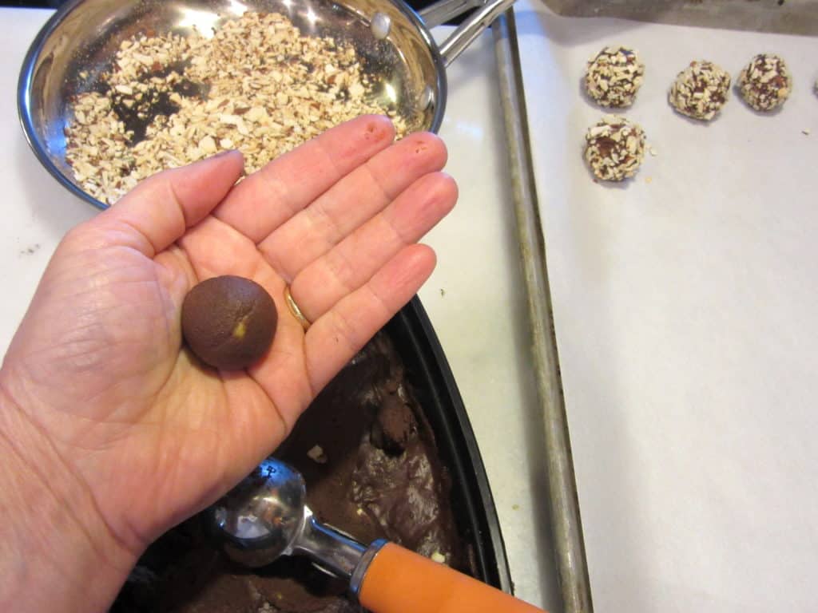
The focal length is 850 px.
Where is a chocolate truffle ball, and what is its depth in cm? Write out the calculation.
Pixel: (228, 321)
Edges: (181, 309), (274, 334)
Span in pixels = sqrt((274 - 181)^2 + (334 - 309)^2) = 96 px
Actual span ≈ 3.1 cm
Depth = focal length * actual span / span in pixels = 850 * 3.1 / 96 = 27.4 cm
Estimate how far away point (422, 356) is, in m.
0.312
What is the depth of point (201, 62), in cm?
39.5
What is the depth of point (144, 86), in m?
0.386
